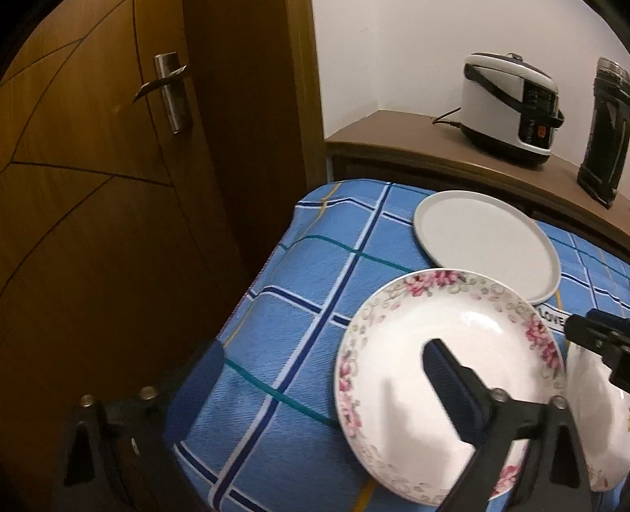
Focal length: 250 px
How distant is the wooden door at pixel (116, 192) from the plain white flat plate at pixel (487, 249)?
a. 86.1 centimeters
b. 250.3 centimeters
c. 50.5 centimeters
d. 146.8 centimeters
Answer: c
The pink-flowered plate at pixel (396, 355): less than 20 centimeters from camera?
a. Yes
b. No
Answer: a
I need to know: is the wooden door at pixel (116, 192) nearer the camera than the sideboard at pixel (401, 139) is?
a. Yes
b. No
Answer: a
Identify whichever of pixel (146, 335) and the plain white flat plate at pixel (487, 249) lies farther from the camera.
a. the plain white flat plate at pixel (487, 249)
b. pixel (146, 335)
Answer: b
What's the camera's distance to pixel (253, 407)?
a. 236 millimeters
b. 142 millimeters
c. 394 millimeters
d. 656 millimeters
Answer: b
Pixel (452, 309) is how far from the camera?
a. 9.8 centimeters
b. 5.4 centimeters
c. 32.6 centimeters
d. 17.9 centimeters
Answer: d
